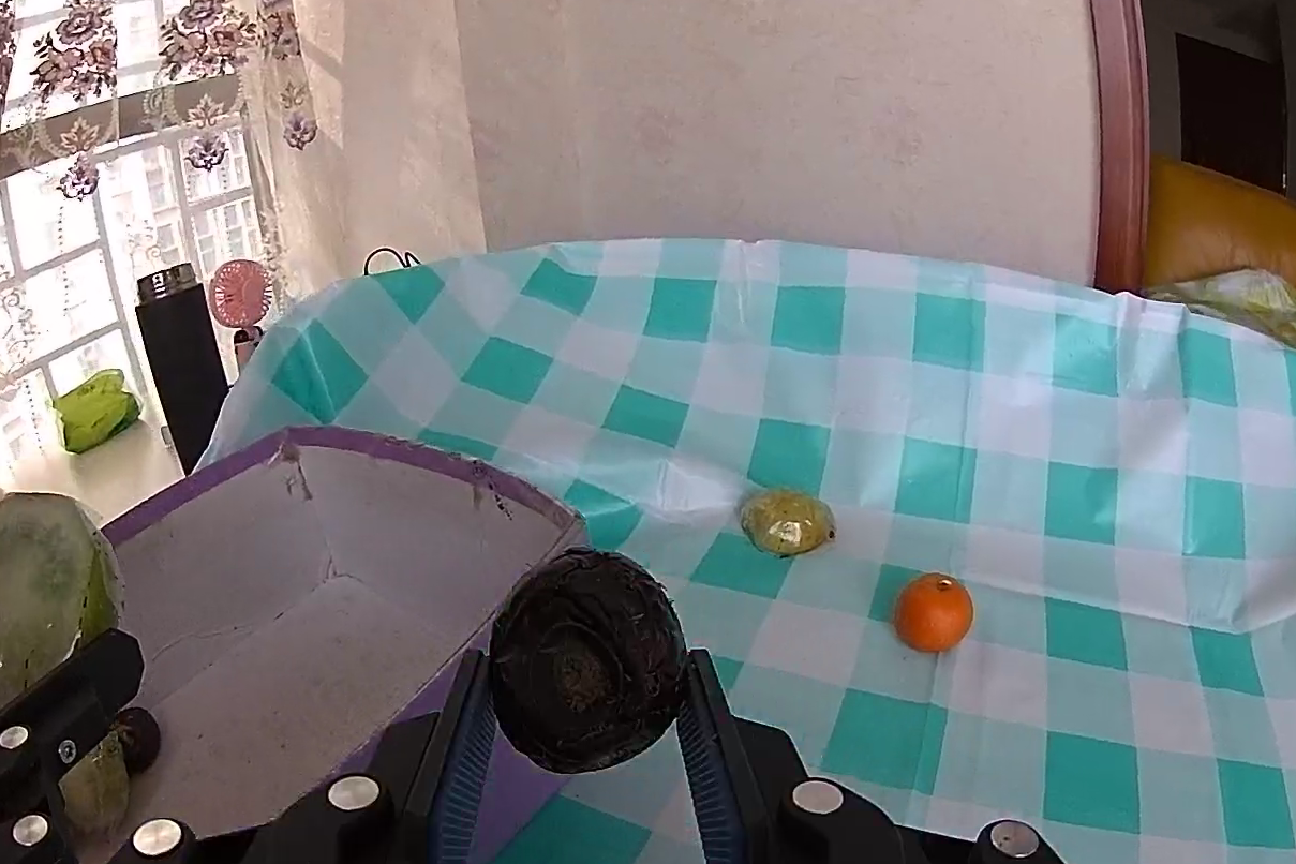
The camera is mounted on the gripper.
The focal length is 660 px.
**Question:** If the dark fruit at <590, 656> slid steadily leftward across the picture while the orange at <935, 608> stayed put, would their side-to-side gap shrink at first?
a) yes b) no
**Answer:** b) no

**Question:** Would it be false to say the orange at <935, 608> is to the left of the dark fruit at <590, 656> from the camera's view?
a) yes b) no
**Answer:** a) yes

